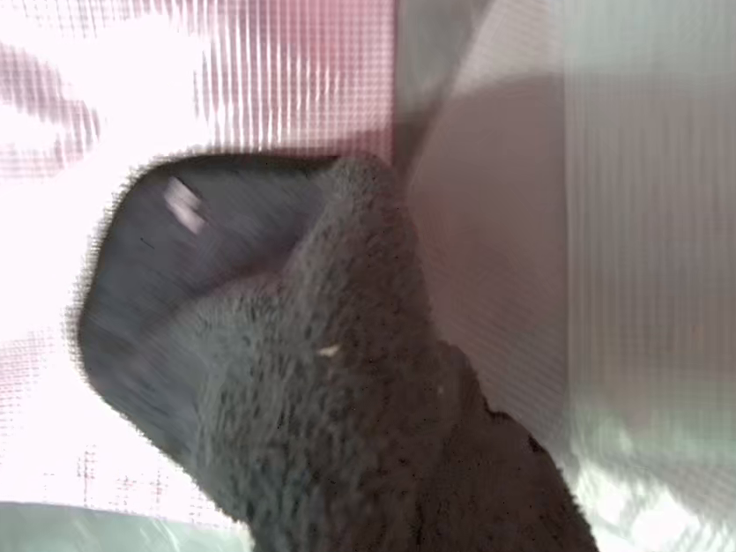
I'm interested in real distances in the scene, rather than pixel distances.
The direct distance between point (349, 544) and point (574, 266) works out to 5.6 inches.
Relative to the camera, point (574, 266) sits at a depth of 7.6 inches.
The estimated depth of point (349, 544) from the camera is 2.8 inches.
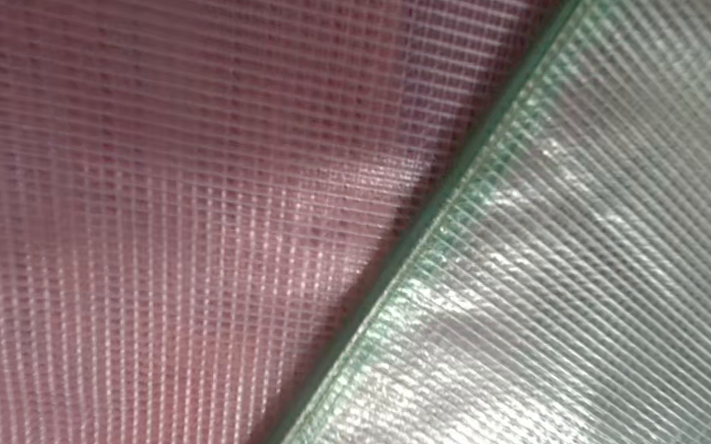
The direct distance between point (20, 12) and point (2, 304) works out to 2.5 inches.
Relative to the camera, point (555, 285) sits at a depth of 5.5 inches.
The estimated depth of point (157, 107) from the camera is 5.1 inches.
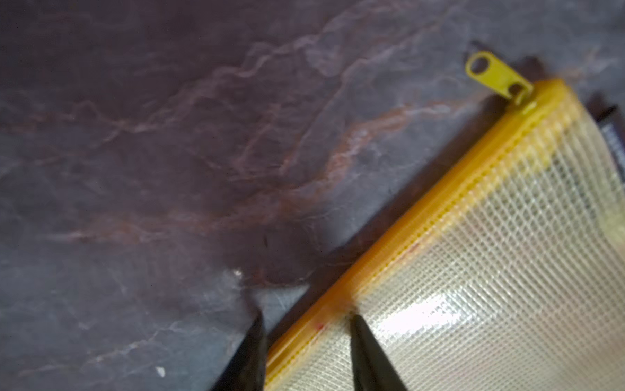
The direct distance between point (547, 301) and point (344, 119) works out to 4.3 inches.
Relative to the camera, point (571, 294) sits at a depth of 3.7 inches.
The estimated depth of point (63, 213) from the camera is 2.8 inches.
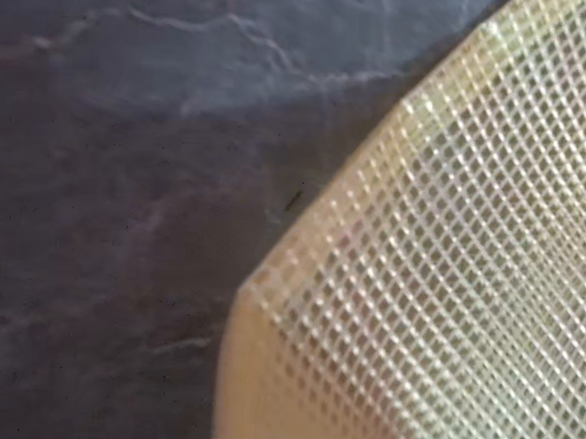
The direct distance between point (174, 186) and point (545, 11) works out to 2.8 inches.
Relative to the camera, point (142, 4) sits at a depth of 3.3 inches.
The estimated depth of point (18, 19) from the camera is 3.2 inches.
